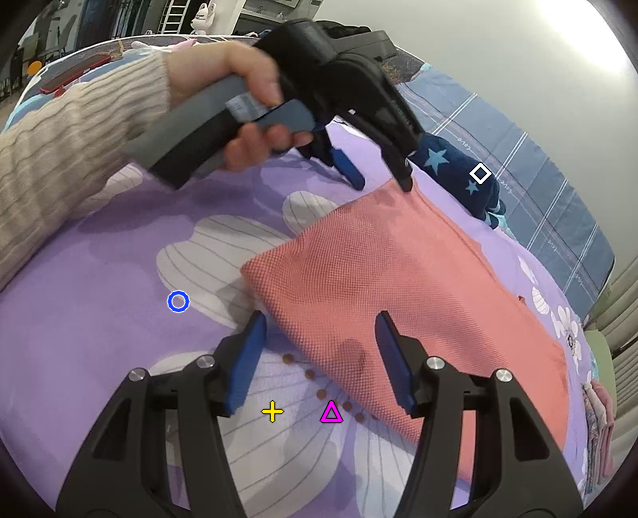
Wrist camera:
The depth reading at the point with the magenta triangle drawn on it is 110 millimetres.
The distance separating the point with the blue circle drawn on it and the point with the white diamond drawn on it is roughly 470 millimetres.
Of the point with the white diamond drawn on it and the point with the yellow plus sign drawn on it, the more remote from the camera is the point with the white diamond drawn on it.
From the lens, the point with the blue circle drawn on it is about 107 millimetres away.
